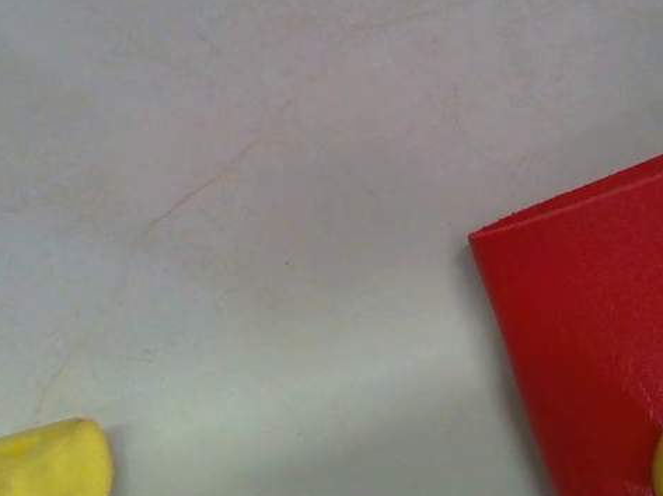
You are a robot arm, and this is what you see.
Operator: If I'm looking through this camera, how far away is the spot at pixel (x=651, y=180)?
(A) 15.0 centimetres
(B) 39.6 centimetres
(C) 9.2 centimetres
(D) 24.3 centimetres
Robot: C
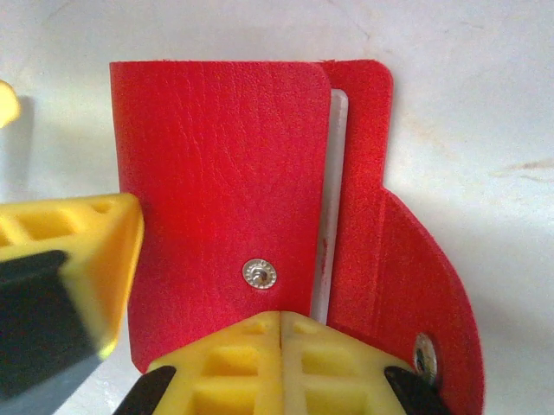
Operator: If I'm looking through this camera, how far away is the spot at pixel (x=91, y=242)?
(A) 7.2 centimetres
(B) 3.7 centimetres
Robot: A
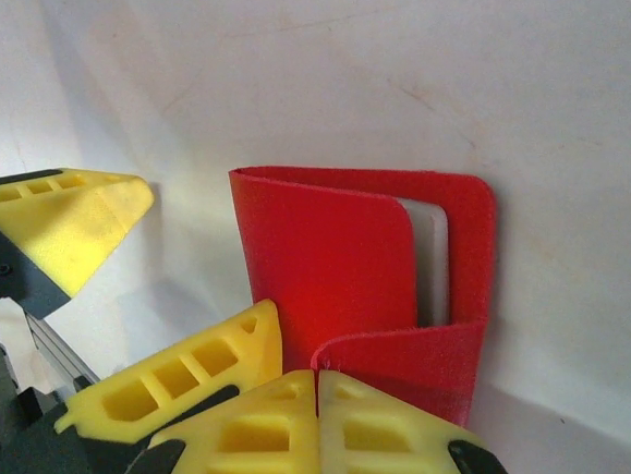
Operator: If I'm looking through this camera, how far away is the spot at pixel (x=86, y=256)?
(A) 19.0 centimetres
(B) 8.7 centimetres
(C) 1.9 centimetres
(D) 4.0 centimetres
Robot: A
